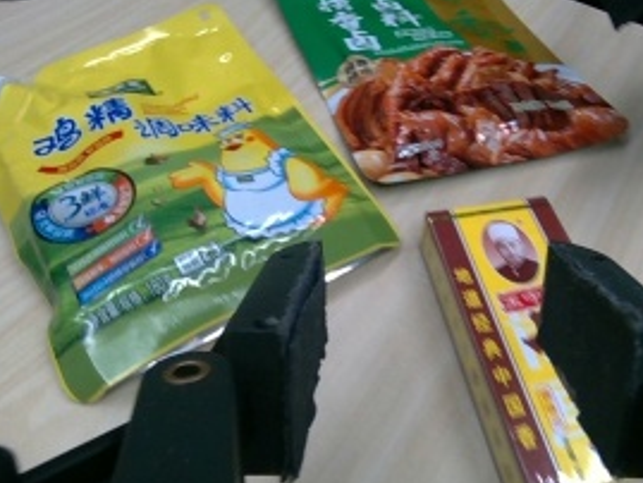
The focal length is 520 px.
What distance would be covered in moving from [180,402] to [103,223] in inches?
6.87

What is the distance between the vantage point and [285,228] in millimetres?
224

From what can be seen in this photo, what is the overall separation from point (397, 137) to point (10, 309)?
0.624 ft

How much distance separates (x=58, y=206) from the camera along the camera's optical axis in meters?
0.231

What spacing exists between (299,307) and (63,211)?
180 mm

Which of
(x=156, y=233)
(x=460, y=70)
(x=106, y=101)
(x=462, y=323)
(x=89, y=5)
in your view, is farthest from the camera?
(x=89, y=5)

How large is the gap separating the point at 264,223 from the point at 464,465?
123mm

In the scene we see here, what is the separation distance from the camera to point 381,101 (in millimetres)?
289

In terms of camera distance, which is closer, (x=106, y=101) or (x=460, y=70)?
(x=106, y=101)

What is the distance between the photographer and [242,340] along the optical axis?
7.3 centimetres

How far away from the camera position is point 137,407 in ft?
0.212

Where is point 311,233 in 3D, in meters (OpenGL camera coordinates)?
(-0.003, 0.003, -0.225)

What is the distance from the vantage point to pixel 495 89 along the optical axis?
0.965 feet

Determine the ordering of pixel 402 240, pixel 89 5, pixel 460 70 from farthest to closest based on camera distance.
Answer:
pixel 89 5 → pixel 460 70 → pixel 402 240

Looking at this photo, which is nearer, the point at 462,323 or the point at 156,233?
the point at 462,323

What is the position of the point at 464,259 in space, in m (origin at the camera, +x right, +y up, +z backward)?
(0.059, -0.007, -0.206)

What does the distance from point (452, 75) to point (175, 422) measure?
0.286 m

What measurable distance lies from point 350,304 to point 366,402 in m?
0.044

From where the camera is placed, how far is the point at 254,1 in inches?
14.78

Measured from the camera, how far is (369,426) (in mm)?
190

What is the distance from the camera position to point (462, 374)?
0.201 m

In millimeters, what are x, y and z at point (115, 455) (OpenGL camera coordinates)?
(-26, -27, -69)

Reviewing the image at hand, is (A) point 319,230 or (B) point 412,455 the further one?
(A) point 319,230
